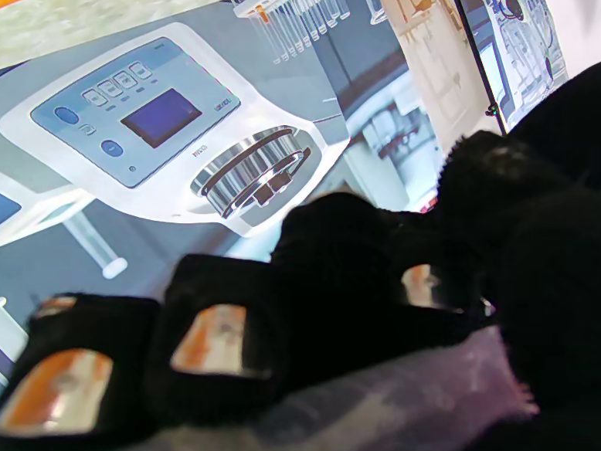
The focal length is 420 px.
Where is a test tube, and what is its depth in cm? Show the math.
Position in the image: (79, 226)
Endpoints: (73, 215), (118, 273)
Size in pixels = sqrt((118 - 73)^2 + (273 - 215)^2) = 73 px
True size: about 9.7 cm
Distance from the camera = focal length * true size / size in pixels = 420 * 9.7 / 73 = 55.8 cm
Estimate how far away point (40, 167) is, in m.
0.541
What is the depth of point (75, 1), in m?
0.373
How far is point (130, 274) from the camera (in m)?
0.607
